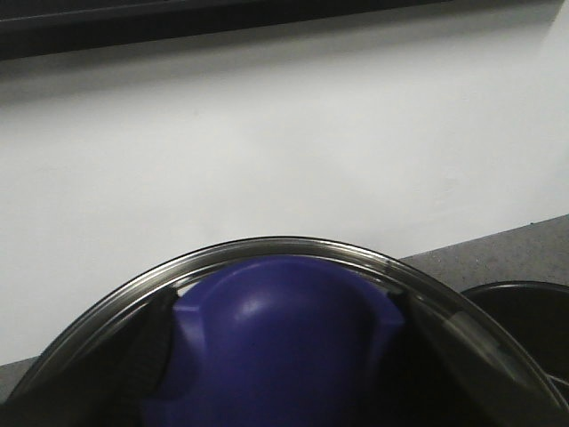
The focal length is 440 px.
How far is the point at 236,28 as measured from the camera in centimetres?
28.4

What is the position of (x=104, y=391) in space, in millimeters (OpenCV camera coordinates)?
(-32, 35, 79)

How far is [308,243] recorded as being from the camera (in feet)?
0.595

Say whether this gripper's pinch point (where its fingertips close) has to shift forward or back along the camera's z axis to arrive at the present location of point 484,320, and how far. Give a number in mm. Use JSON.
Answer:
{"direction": "forward", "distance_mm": 43}

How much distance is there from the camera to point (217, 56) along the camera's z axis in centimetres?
34.5

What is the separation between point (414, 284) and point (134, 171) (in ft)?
0.899

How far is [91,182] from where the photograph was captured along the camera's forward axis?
36.6cm

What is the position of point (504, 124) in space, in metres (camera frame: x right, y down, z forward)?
(0.235, -0.076, 0.474)

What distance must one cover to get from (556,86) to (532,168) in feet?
0.327

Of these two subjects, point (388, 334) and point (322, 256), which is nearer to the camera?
point (388, 334)

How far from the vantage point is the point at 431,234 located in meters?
0.532

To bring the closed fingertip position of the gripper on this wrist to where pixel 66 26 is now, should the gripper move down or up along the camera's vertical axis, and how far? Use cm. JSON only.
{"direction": "up", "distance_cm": 12.9}

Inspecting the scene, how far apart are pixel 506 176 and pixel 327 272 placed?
0.478 m

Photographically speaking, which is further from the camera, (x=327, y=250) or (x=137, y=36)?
(x=137, y=36)

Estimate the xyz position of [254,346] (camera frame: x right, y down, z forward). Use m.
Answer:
(-0.007, 0.035, 0.103)

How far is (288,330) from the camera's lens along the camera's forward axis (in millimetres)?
106

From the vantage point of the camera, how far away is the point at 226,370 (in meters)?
0.099

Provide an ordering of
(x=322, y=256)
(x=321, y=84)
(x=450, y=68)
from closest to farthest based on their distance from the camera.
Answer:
(x=322, y=256) < (x=321, y=84) < (x=450, y=68)

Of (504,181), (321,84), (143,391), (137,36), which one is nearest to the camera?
(143,391)

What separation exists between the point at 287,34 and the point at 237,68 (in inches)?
1.91

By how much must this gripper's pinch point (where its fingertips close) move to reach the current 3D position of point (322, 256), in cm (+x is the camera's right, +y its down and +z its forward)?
(1.5, -0.8, 6.1)

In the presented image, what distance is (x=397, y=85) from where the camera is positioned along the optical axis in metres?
0.410

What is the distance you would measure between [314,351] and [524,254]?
513 mm

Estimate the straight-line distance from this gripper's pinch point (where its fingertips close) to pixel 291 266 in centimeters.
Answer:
1.6

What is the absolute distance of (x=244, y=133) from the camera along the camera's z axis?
15.22 inches

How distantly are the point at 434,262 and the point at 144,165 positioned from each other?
353 millimetres

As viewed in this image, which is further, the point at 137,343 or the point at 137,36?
the point at 137,36
